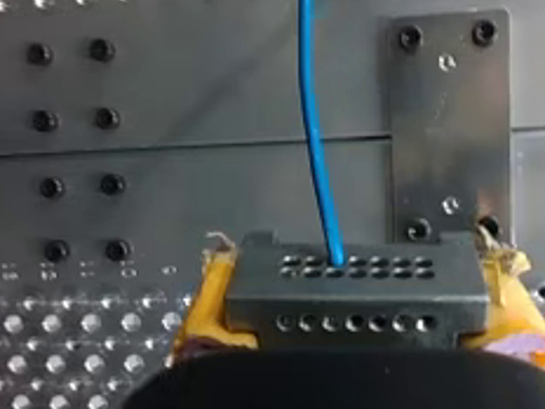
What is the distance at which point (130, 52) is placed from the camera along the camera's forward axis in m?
0.340

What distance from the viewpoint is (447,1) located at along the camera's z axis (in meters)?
0.306

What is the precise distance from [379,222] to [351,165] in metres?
0.029

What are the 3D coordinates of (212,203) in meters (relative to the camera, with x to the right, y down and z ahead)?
(-0.027, 0.000, 0.332)

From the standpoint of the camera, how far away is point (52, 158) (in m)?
0.354

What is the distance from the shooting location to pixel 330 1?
318 mm

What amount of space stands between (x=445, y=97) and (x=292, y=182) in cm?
7.8

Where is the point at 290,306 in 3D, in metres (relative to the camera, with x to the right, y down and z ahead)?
(0.003, 0.016, 0.112)

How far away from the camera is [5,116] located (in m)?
0.355

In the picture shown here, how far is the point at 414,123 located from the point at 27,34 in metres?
0.185

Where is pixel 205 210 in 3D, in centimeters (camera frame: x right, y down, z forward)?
(-3.1, 0.3, 33.3)

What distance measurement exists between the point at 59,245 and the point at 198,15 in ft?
0.411

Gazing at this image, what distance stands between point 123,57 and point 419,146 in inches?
5.58

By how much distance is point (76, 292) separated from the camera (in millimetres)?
351

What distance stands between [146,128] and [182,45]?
0.041 metres

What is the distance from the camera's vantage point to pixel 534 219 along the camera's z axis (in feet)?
0.981

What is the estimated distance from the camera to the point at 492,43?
0.298 m

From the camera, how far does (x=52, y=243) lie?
0.350m
